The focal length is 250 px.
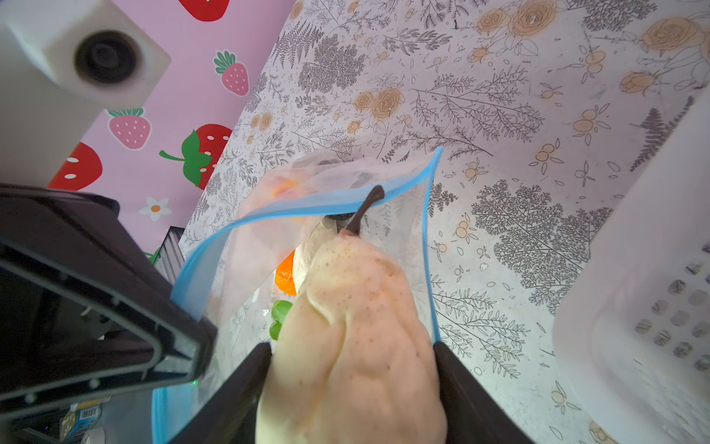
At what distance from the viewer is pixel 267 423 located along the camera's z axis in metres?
0.069

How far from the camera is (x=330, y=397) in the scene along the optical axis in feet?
0.216

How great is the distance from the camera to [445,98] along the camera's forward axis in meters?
0.298

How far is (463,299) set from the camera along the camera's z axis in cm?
24.3

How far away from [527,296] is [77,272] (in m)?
0.280

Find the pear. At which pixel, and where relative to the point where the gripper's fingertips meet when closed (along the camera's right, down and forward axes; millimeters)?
(353, 326), offset (2, -20, -23)

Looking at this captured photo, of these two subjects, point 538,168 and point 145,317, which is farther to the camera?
point 538,168

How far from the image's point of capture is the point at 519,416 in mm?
202

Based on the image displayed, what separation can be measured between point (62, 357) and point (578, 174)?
1.105 feet

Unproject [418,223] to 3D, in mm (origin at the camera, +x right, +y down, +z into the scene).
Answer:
(77, 8, 284)

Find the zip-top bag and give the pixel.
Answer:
[253, 250]

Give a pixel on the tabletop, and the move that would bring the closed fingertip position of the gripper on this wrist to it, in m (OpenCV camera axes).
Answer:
[499,115], offset (0.157, -0.149, 0.165)

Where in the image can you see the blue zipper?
(300, 205)

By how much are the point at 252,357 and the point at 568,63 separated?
33.5cm

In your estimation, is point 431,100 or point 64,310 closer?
point 64,310

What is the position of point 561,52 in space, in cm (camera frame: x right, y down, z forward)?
(20.4, -14.8, 24.0)

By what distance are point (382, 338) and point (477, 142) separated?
0.256 meters

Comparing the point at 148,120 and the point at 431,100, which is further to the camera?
the point at 148,120

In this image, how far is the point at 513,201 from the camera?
23.6cm

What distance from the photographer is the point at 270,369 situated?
0.077m

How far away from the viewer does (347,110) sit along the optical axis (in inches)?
15.24
